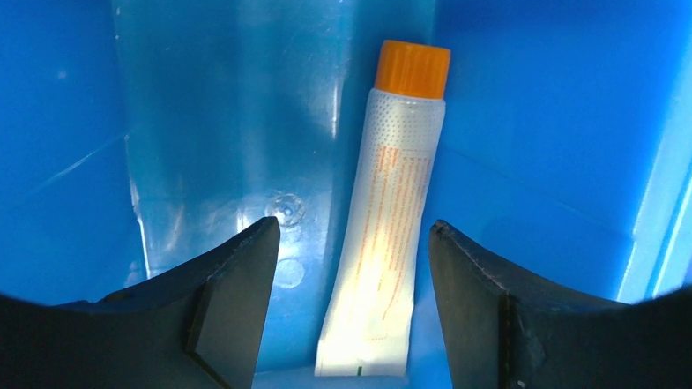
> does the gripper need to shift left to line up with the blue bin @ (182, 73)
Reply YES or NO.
YES
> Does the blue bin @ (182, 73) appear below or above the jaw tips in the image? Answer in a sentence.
In the image, the blue bin @ (182, 73) is above the jaw tips.
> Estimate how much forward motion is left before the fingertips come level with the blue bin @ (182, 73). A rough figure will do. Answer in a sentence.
The along-axis distance from the fingertips to the blue bin @ (182, 73) works out to 4 centimetres.
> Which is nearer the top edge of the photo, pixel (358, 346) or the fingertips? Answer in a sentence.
The fingertips are closer to the top edge than pixel (358, 346).
